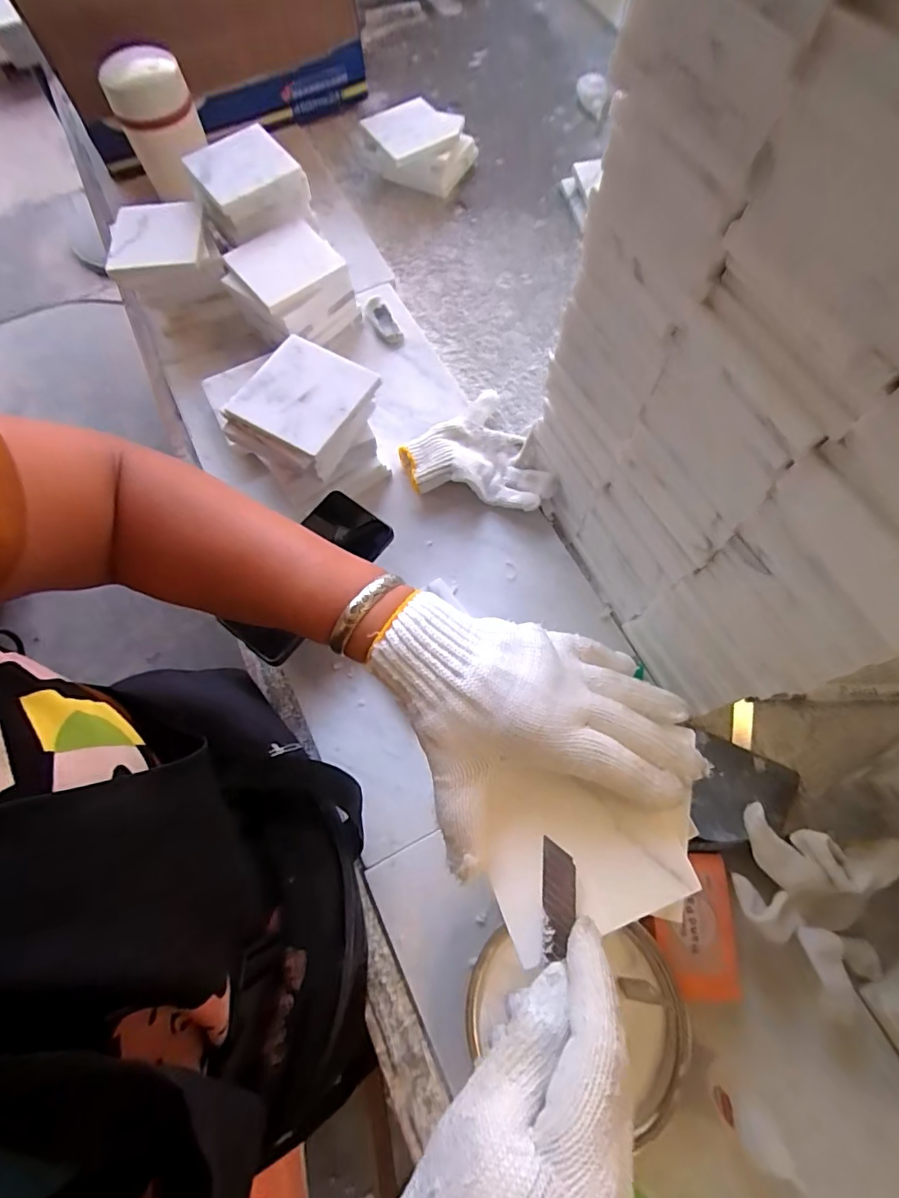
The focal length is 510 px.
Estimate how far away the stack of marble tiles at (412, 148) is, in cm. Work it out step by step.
Endpoints: (361, 120), (471, 169)
Physical span ≈ 16.9 cm
Span in the image = sqrt((471 - 361)^2 + (169 - 120)^2) = 120 px
Depth = focal length * physical span / span in the image = 510 * 16.9 / 120 = 71.8 cm
